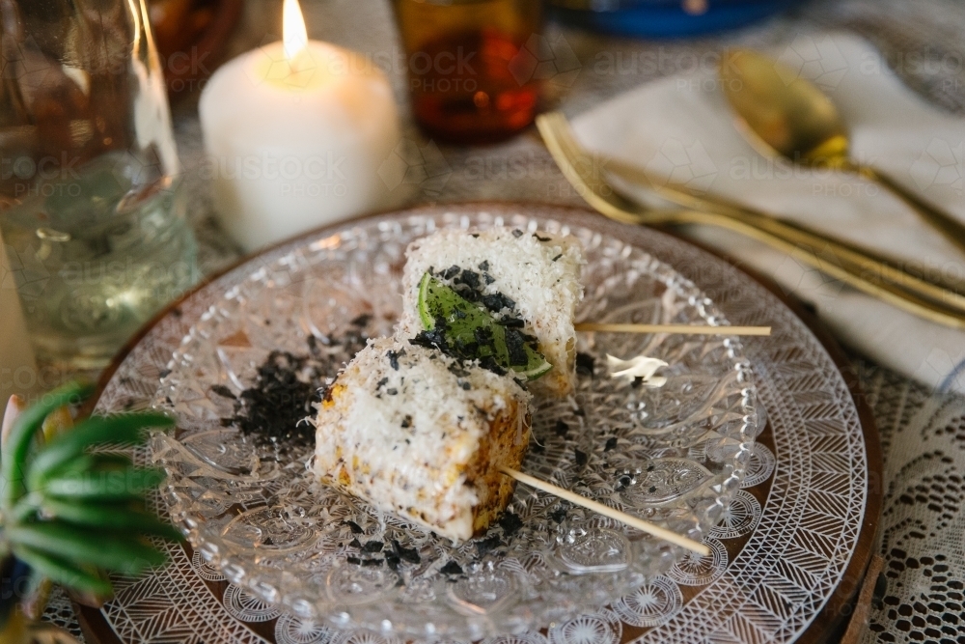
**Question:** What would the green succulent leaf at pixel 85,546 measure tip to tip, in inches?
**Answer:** About 1.6 inches.

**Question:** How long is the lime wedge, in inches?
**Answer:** About 1.9 inches.

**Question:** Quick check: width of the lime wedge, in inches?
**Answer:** About 0.7 inches.

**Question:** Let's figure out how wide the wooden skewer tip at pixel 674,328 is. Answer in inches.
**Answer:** About 0.1 inches.

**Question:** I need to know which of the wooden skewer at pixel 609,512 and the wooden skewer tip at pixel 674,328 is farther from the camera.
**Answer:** The wooden skewer tip.

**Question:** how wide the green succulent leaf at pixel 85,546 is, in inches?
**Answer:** About 0.3 inches.

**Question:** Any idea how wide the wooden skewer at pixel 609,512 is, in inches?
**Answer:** About 0.1 inches.

